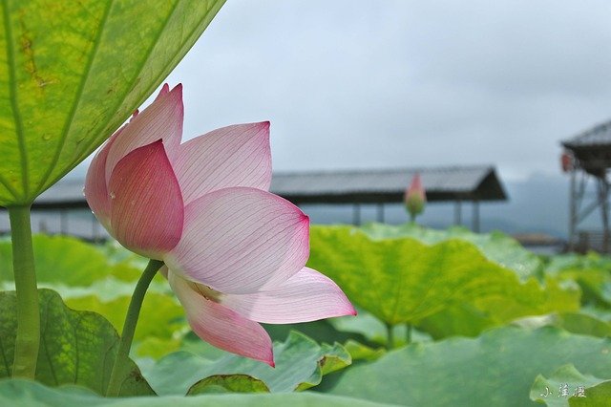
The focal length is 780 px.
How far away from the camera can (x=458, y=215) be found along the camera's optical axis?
11.0 meters

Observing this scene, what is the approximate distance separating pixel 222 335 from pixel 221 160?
0.09 meters

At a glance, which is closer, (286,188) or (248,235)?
(248,235)

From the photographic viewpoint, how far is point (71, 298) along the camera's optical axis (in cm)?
127

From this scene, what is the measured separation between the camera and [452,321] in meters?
1.43

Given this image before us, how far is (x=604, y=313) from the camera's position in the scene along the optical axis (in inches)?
81.3

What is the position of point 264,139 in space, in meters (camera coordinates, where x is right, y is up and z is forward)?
(-0.02, 0.03, 0.40)

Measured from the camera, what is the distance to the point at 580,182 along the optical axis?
13078 millimetres

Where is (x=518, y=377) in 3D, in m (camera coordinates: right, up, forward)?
(0.16, -0.13, 0.60)

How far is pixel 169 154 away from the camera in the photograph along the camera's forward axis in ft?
1.24

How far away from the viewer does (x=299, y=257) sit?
373 mm

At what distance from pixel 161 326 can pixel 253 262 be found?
120 centimetres

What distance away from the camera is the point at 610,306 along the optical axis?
2.61 m

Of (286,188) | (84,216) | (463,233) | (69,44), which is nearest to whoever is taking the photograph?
(69,44)

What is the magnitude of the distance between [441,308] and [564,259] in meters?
4.94

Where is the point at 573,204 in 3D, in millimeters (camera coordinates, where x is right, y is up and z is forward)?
(4431, -24, 12930)

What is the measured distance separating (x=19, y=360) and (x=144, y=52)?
0.15 m

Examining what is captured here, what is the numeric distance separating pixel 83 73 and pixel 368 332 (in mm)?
1524

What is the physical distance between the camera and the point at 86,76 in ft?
1.09

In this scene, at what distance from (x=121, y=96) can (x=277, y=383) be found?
0.78 ft

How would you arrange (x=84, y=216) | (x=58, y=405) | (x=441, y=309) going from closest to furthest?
(x=58, y=405) < (x=441, y=309) < (x=84, y=216)

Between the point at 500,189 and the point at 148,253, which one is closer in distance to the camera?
the point at 148,253
